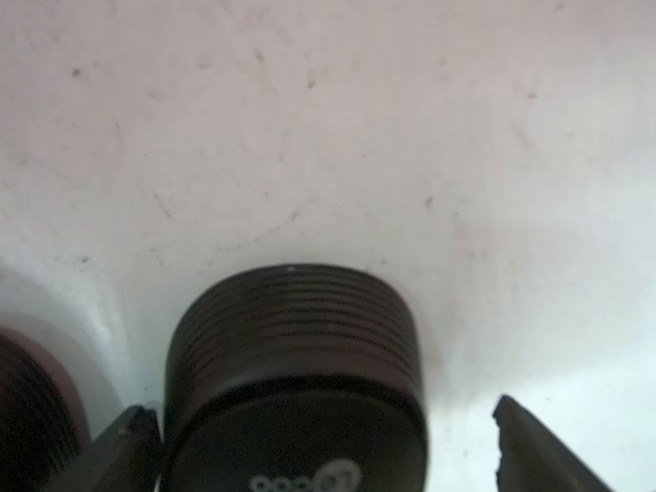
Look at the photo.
how do i move the hand so it points straight at the end mouse, left/right and up/down
Use cm. No need to be exact.
1 cm to the left, 1 cm up

